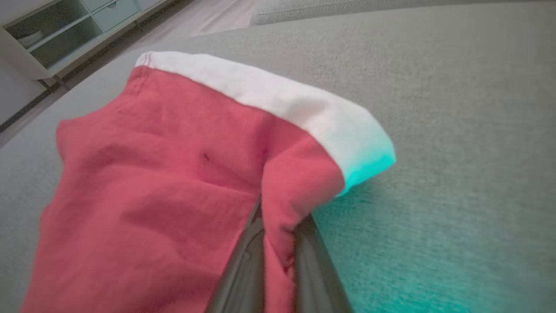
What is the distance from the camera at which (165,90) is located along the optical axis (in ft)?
0.443

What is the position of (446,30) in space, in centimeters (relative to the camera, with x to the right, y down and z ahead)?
(13.0, -11.1, 15.9)

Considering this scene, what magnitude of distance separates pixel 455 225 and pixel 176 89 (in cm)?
15.8

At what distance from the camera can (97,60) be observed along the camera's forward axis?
1788 millimetres

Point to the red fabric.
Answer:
(173, 182)

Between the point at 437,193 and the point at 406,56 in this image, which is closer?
the point at 437,193

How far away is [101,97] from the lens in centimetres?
26.8

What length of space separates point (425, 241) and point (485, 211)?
26mm

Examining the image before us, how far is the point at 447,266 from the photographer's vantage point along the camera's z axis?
74 mm

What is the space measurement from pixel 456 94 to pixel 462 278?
0.098 meters

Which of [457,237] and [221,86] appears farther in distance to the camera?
[221,86]

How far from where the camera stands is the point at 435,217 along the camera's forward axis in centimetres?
8.4

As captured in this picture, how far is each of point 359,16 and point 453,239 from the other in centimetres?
23.6

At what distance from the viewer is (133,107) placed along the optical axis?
131 mm

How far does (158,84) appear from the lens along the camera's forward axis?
13.9 centimetres

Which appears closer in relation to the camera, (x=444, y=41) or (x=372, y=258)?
(x=372, y=258)

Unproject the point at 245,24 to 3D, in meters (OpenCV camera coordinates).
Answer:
(-0.225, -1.022, 1.443)

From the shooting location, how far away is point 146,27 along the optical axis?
216.4 centimetres
